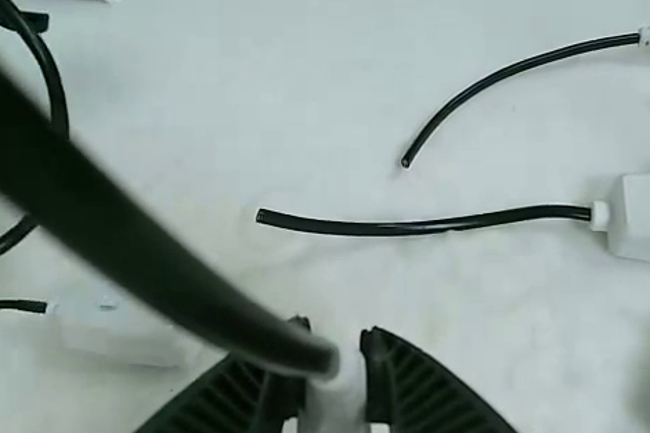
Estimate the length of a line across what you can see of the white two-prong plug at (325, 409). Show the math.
True size: about 1.2 cm
Endpoints: (304, 409), (365, 409)
Apparent size = 365 - 304 = 61 px
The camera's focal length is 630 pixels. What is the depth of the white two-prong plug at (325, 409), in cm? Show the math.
Depth = focal length * true size / apparent size = 630 * 1.2 / 61 = 12.4 cm
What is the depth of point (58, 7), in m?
0.343
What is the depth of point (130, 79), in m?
0.313
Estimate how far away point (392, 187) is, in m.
0.261
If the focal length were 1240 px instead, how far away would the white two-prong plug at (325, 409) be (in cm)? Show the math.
Depth = focal length * true size / apparent size = 1240 * 1.2 / 61 = 24.4 cm
